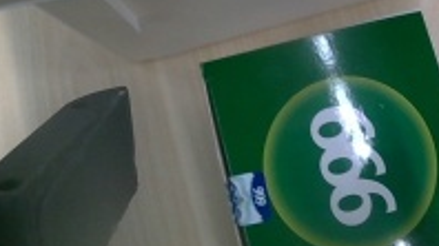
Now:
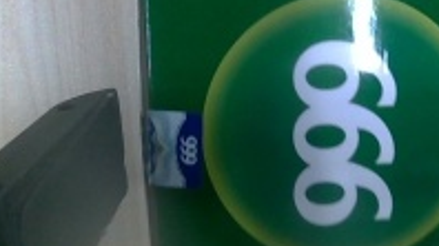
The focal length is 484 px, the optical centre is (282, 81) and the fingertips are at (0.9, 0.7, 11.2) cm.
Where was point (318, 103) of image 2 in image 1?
[330, 146]
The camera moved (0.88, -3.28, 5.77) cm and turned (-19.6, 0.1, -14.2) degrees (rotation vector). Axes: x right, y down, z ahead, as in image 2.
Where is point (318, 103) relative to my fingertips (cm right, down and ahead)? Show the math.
In image 1: (330, 146)
Lens distortion: small
Corrected for the turn = (330, 146) rotated by (19.6, -0.1, 14.2) degrees = (333, -10)
Parallax in y = -10 - 103 = -113 px
Pixels from centre = -10 - 81 = -91 px
Depth = (focal length * move down - pixels from centre * move ahead) / parallax = (484 * (-3.28) - (-91) * 5.77) / (-113) = (-1587.52 - (-525.07)) / (-113) = -1062.45 / (-113) = 9.4 cm
Right of the camera = (x - centre x) * depth / focal length = (318 - 282) * 9.4 / 484 = 0.7 cm
Down from the camera = (y - centre y) * depth / focal length = (103 - 81) * 9.4 / 484 = 0.4 cm
From the fingertips = (right, down, depth) - fingertips = (0.7, 0.4, 9.4) - (0.9, 0.7, 11.2) = (-0.2, -0.3, -1.8) cm
Would the fingertips close on that exact spot? yes
